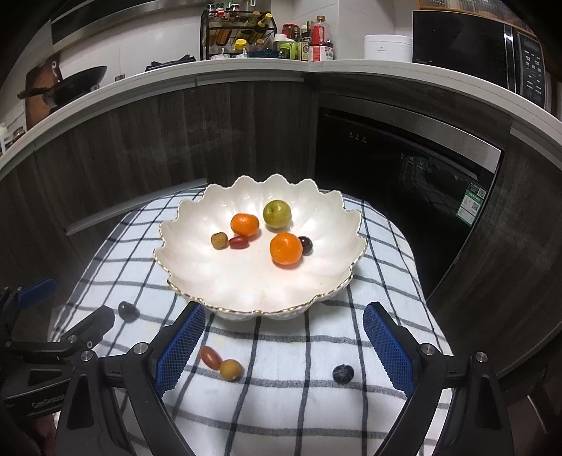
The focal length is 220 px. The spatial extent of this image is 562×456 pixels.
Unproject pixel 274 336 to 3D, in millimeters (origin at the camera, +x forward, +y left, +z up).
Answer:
(231, 11, -108)

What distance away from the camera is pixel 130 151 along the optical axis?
0.484m

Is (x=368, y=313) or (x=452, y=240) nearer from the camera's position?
(x=368, y=313)

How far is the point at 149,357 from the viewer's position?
0.203 feet

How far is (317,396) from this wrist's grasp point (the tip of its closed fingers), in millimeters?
129

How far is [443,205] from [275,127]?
1.880 ft

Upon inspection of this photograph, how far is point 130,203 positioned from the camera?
579 mm

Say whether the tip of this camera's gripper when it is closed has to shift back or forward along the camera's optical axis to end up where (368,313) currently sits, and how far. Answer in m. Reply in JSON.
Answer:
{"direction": "back", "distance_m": 0.028}

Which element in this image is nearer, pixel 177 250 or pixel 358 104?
pixel 177 250

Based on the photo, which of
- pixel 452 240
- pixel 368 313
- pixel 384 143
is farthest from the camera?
pixel 384 143

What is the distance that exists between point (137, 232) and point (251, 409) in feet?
1.247

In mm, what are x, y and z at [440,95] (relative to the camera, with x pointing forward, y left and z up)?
(276, -320, 301)

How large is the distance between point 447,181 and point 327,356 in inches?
16.38

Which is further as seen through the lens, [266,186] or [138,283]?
[266,186]

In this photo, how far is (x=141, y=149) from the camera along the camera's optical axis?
502mm

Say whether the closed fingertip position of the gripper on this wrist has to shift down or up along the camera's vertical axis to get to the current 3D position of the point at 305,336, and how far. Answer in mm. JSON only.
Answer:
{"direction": "down", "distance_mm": 71}

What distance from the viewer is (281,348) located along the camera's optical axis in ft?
0.720

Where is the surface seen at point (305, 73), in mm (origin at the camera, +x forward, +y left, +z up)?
(575, -75, 582)

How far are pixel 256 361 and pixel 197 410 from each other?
3.45 inches

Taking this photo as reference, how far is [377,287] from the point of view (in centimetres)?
27.6

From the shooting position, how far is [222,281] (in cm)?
28.3

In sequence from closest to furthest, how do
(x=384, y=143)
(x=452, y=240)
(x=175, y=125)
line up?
(x=452, y=240), (x=384, y=143), (x=175, y=125)

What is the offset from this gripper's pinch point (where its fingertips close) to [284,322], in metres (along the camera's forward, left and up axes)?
(0.116, 0.000, -0.059)

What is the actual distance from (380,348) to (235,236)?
30.6 centimetres

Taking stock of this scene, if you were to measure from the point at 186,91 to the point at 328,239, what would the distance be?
57.1 centimetres

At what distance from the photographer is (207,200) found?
35.9 centimetres

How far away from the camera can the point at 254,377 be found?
19.1cm
